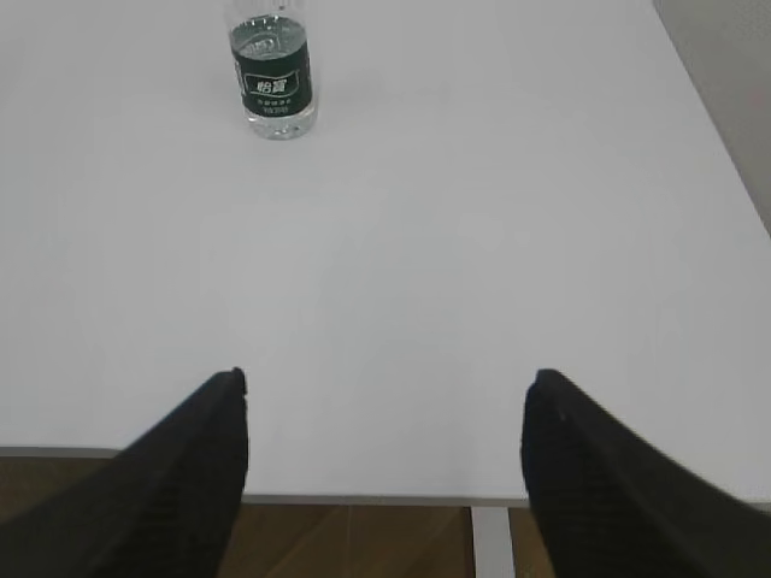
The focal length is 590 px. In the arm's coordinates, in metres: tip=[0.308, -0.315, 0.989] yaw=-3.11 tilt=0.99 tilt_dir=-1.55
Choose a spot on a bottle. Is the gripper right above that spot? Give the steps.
Bottle: pixel (269, 39)
Going straight down, the gripper lands at: (368, 547)
Gap right in the picture ≈ -0.074 m
Gap up in the picture ≈ 0.344 m
Picture right, in the arm's axes = (cos(yaw), sin(yaw)) = (cos(-3.11), sin(-3.11)) = (-1.000, -0.032)
Picture up, in the arm's axes = (-sin(yaw), cos(yaw)) = (0.032, -1.000)
Move = gap right × picture right + gap up × picture up = -0.074 × (-1.000, -0.032) + 0.344 × (0.032, -1.000) = (0.085, -0.342) m
Goal = tip + move = (0.308, -0.315) + (0.085, -0.342) = (0.393, -0.657) m
Length of the move = √(0.085² + (-0.342)²) = 0.352 m
Lined up (within 0.02 m)? 0.352 ≥ 0.02, so no
